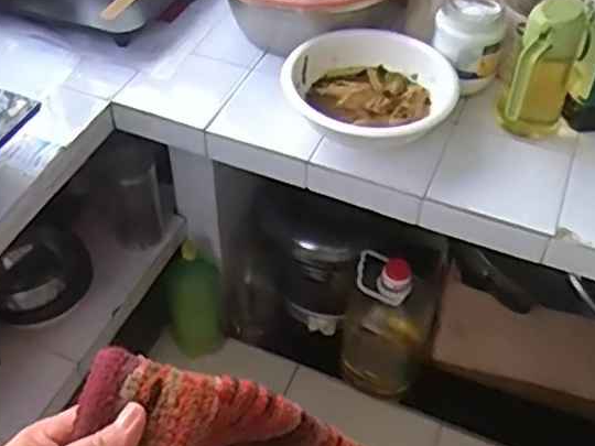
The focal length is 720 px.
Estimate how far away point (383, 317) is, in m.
1.273
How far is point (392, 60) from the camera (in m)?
0.925
